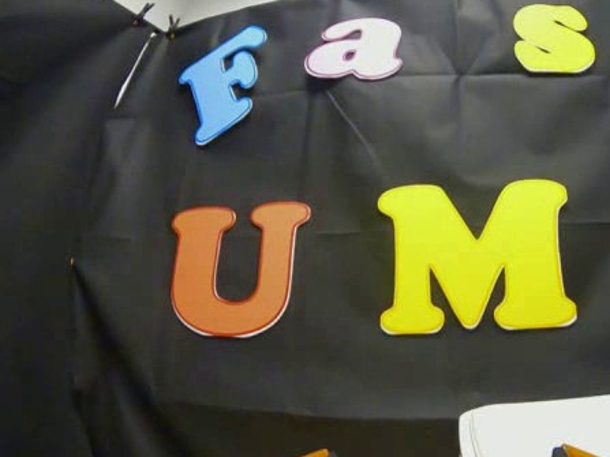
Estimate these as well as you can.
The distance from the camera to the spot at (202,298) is 792 millimetres.
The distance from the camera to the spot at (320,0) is 973 millimetres.
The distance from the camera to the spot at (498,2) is 801 millimetres.
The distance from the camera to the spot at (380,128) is 807 millimetres.
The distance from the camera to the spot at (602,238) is 616 millimetres.
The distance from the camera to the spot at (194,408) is 721 millimetres.
